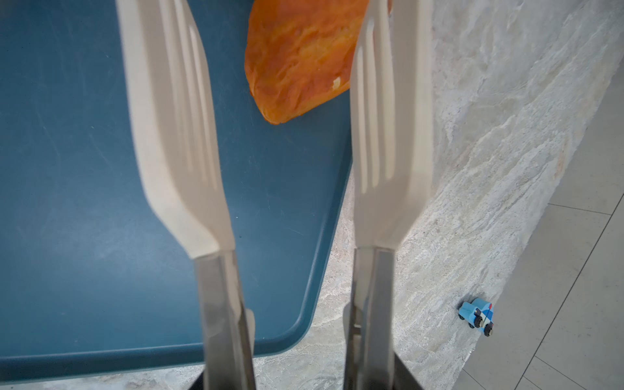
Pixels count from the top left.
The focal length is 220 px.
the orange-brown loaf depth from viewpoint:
12.7 cm
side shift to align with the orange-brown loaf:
right by 0.3 cm
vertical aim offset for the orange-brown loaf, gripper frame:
up by 11.5 cm
